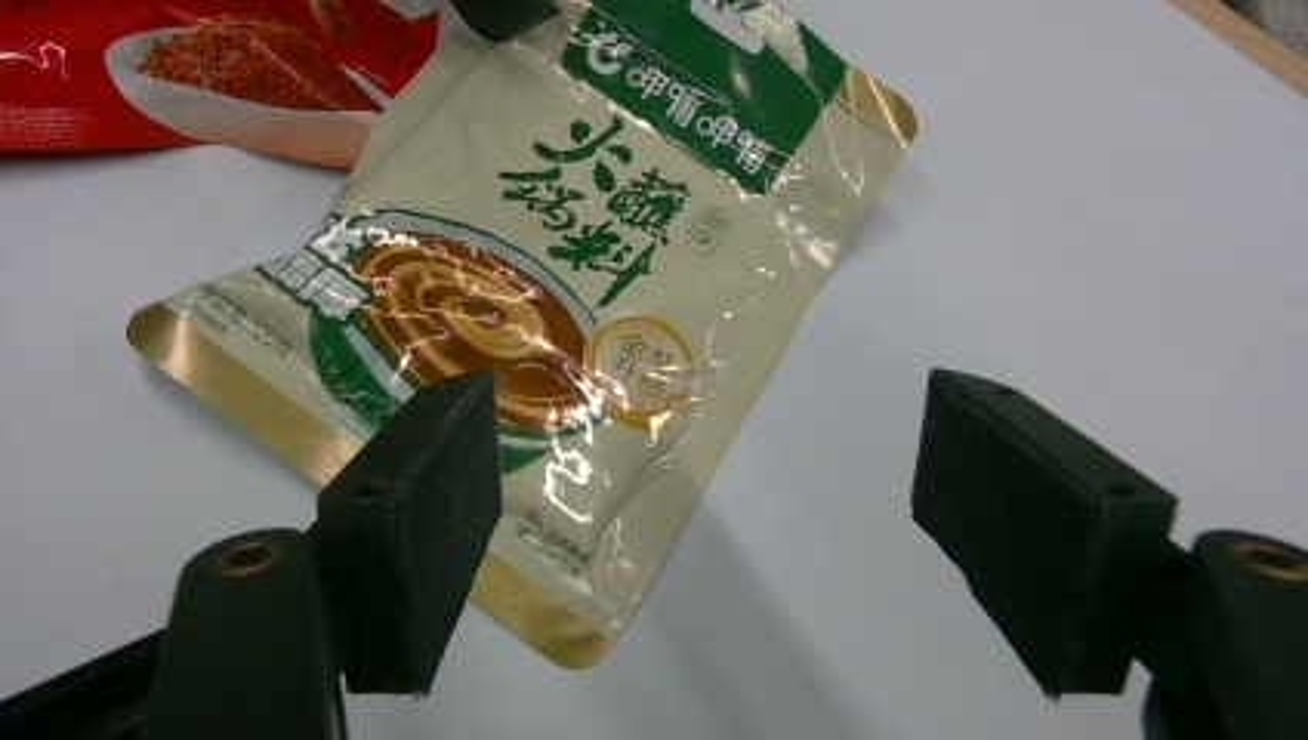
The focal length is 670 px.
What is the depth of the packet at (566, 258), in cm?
17.9
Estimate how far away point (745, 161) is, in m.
0.20
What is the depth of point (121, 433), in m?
0.14
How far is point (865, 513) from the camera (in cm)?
16.3
